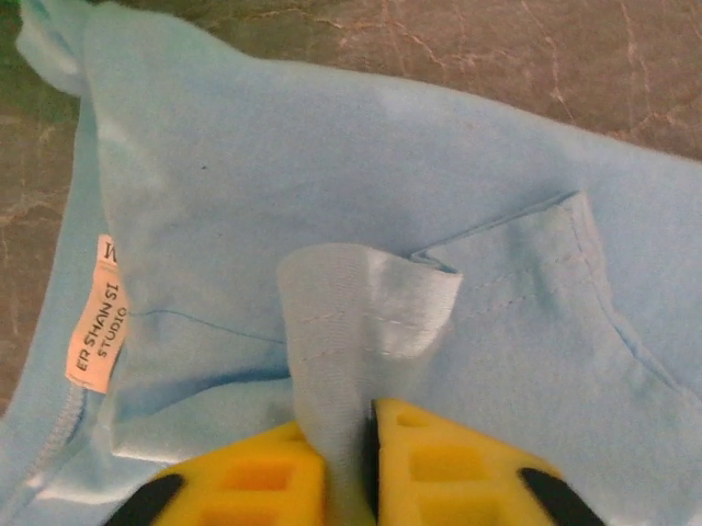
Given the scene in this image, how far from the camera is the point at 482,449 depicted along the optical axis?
0.069 m

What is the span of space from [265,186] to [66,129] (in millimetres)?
71

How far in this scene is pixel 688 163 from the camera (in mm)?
122

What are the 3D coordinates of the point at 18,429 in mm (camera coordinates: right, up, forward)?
(-106, -53, 138)

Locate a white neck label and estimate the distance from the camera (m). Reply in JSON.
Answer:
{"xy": [97, 329], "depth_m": 0.131}

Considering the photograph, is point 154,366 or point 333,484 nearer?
point 333,484

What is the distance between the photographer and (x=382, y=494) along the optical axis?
6.1 centimetres

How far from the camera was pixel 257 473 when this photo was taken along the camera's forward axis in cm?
7.1

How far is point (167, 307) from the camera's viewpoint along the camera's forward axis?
0.126 meters

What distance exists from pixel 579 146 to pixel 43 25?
0.159m

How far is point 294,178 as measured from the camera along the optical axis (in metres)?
0.126

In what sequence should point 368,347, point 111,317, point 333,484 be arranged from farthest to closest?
point 111,317
point 368,347
point 333,484

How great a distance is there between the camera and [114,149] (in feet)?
0.400

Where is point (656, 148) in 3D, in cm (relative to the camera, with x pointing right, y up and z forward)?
(9.1, 3.4, 12.5)

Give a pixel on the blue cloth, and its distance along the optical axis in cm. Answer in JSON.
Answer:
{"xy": [362, 307], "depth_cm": 10.6}

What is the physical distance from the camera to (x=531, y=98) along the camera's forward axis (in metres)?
0.127

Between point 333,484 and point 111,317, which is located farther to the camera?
point 111,317

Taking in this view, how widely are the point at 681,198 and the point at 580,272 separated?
3.5cm

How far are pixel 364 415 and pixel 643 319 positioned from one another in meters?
0.095
